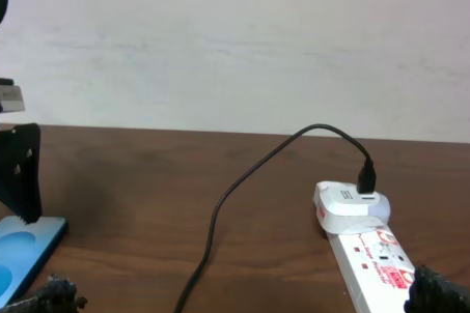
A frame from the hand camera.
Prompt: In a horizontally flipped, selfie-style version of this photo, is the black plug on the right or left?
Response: Left

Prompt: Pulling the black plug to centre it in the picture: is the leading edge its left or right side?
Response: Left

